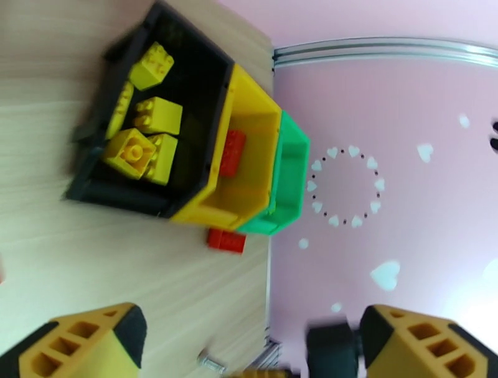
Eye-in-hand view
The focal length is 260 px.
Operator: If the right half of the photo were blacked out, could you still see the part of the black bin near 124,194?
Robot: yes
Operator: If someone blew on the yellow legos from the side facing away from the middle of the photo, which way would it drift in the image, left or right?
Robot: right
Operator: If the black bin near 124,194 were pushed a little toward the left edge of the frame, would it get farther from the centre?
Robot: yes
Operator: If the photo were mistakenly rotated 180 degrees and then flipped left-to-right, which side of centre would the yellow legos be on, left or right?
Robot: left
